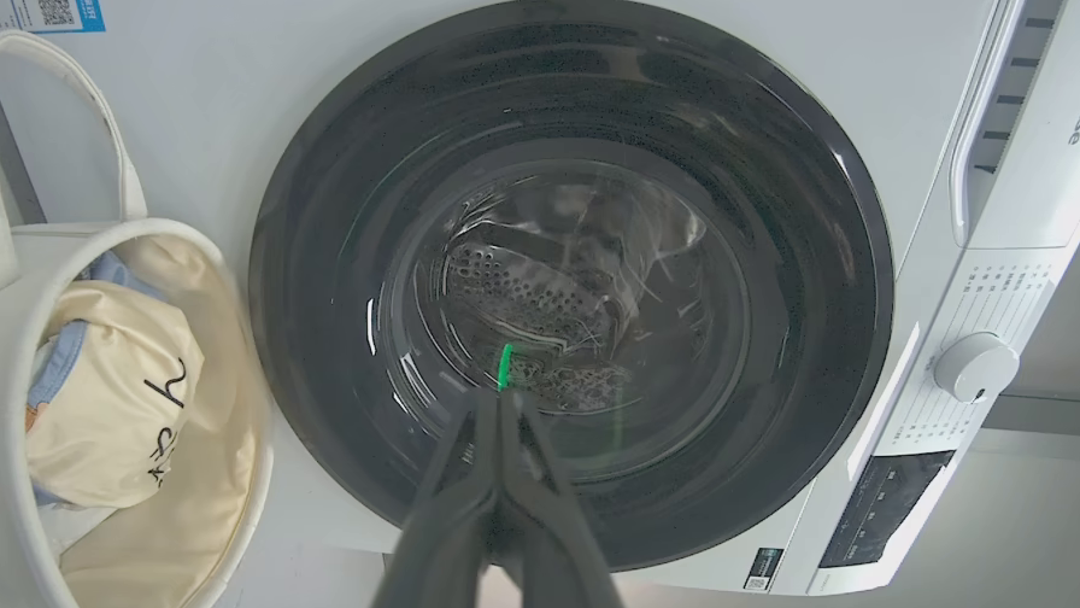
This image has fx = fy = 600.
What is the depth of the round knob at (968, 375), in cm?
45.6
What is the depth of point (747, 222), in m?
0.428
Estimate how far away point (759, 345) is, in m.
0.488
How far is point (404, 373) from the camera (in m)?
0.543
